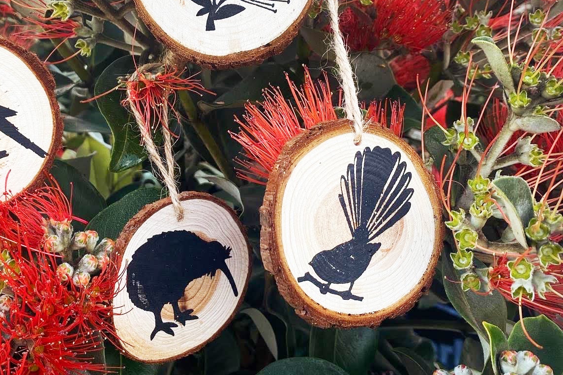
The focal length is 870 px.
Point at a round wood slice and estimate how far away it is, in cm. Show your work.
Position in the image: (353, 233)
Endpoints: (340, 121), (360, 325)
Span in pixels = √((360 − 340)² + (325 − 121)²) = 205 px
True span ≈ 7.2 cm
Distance from the camera = focal length × true span / span in pixels = 870 × 7.2 / 205 = 30.6 cm
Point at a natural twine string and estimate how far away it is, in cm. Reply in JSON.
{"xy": [341, 49], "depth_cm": 30.8}
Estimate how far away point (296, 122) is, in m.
0.33
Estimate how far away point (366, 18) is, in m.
0.39
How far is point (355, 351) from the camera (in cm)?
36.4
